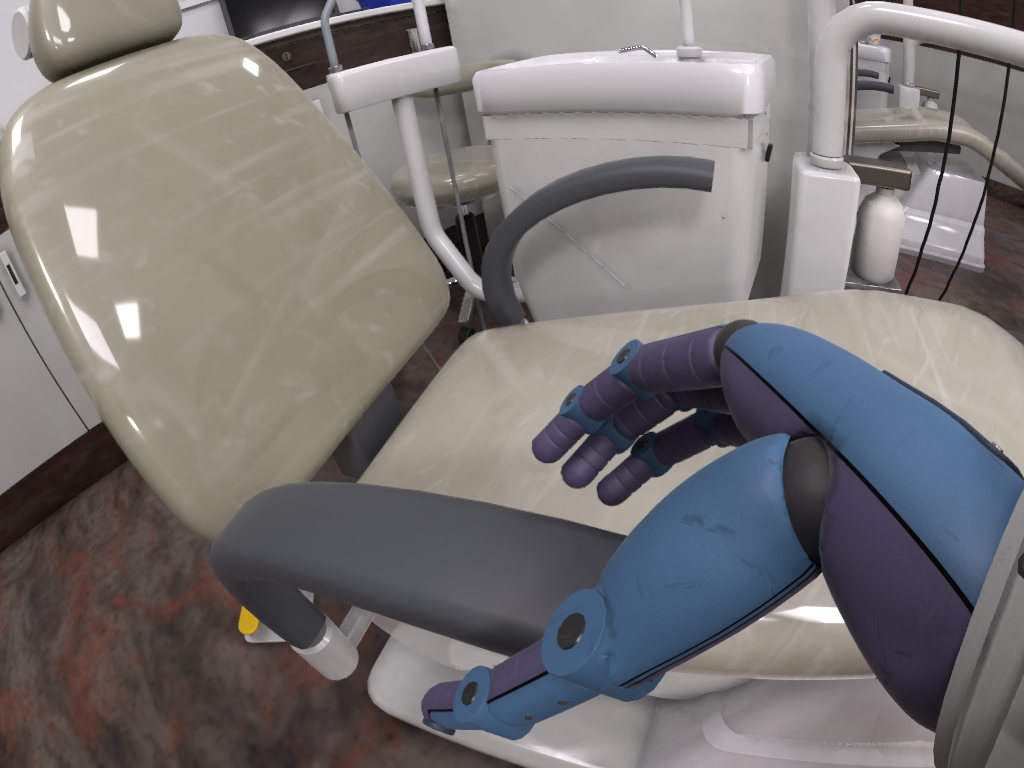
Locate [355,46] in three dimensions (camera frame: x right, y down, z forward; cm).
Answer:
(-44.4, -95.7, 124.4)

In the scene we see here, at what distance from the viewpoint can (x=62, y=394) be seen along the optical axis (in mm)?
1042

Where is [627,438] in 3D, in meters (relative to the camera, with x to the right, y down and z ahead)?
(0.046, 0.022, 0.208)

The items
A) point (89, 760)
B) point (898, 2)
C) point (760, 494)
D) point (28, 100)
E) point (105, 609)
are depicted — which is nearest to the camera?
point (760, 494)

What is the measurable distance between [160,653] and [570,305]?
3.350 ft

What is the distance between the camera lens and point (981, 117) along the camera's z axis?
1751 mm

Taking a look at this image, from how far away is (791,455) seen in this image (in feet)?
0.261

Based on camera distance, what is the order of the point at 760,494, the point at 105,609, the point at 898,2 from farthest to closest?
the point at 898,2 → the point at 105,609 → the point at 760,494

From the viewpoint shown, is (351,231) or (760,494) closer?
(760,494)

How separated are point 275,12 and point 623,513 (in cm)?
185.7

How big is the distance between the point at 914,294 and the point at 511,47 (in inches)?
55.98

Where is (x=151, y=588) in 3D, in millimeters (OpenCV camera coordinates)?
(-768, 436, 887)

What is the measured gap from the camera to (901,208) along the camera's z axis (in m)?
0.712

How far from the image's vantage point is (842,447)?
0.071 meters

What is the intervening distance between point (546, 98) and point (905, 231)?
1.618 meters

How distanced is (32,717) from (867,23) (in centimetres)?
192.4

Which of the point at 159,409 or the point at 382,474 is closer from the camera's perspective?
the point at 159,409

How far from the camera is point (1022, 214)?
5.711 feet

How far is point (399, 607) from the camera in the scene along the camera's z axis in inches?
7.36

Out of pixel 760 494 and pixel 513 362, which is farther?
pixel 513 362

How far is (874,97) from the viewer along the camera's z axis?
1.680 meters

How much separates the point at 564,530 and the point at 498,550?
0.026 metres

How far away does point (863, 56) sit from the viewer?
1597mm
